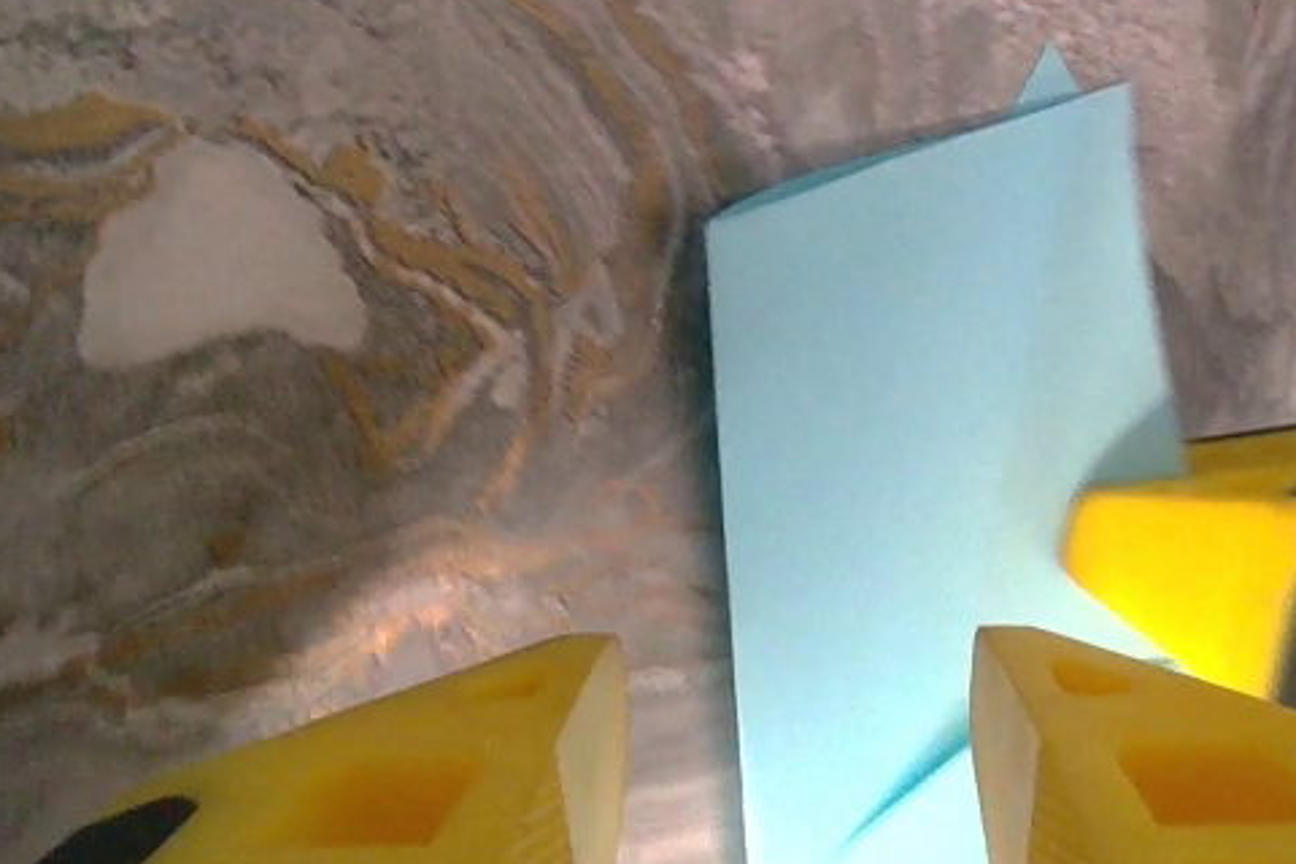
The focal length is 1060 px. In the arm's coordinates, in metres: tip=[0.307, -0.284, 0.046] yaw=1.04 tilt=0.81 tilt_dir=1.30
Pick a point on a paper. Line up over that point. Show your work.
Paper: at (935, 333)
Going straight down, the gripper lands at: (577, 556)
Offset right in the picture ≈ 0.060 m
Offset up in the picture ≈ 0.012 m
Picture right, in the arm's axes = (cos(yaw), sin(yaw)) = (cos(1.04), sin(1.04)) = (0.506, 0.862)
Picture up, in the arm's axes = (-sin(yaw), cos(yaw)) = (-0.862, 0.506)
Move = offset right × picture right + offset up × picture up = 0.060 × (0.506, 0.862) + 0.012 × (-0.862, 0.506) = (0.020, 0.058) m
New position = tip + move = (0.307, -0.284) + (0.020, 0.058) = (0.327, -0.226) m
Length of the move = √(0.020² + 0.058²) = 0.061 m
Lined up before moving (within 0.02 m)? 0.061 ≥ 0.02, so no
